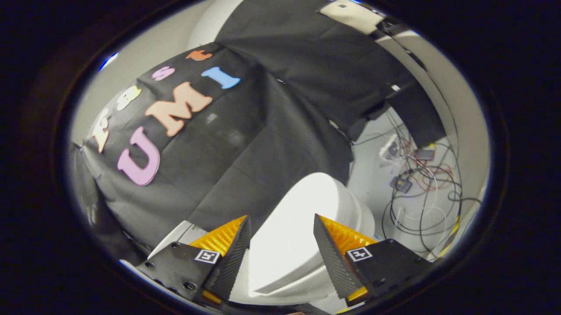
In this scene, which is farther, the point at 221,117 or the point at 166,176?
the point at 221,117

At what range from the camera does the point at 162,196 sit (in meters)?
0.544

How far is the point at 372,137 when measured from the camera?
0.857 m

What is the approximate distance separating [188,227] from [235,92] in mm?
897

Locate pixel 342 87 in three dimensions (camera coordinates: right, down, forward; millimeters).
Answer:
(419, -617, 817)

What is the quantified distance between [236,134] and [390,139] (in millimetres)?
875

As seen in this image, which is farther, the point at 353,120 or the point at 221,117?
the point at 353,120

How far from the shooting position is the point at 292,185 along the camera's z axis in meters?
0.837

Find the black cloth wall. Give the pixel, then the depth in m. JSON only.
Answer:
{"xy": [245, 144], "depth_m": 0.782}

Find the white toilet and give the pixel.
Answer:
[351, 205]

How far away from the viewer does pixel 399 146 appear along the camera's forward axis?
54.0 centimetres

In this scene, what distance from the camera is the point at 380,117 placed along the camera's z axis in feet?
2.769

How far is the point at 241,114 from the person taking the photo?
78.9 centimetres

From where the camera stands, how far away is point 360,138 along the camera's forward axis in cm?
103.0

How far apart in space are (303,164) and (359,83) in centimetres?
77.1

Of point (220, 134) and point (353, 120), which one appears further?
point (353, 120)

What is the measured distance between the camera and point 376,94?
723 mm

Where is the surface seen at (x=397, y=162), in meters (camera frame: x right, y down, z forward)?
(0.532, -0.006, 0.515)

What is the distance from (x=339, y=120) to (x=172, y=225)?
4.541ft
